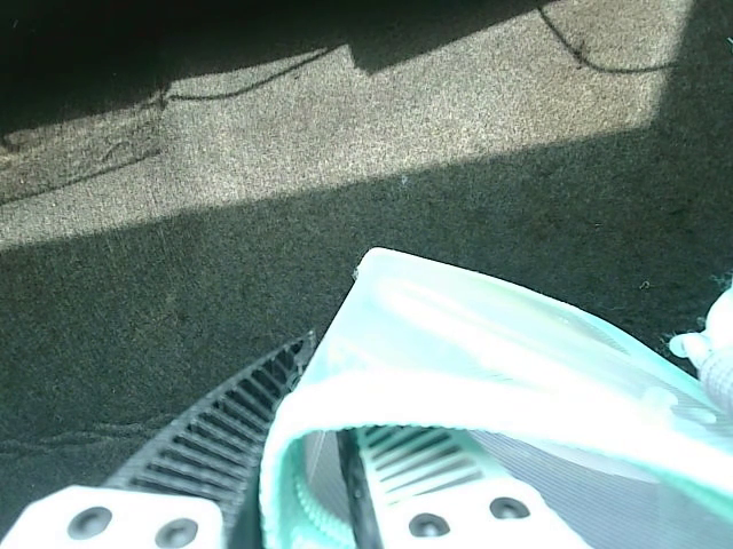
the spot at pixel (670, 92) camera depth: 9.0 inches.
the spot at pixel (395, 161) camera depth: 9.8 inches.
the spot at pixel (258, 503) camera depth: 3.6 inches.
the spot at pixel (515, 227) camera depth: 9.6 inches.
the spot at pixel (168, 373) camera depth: 10.7 inches.
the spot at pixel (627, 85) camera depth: 9.1 inches.
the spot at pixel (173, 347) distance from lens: 10.6 inches.
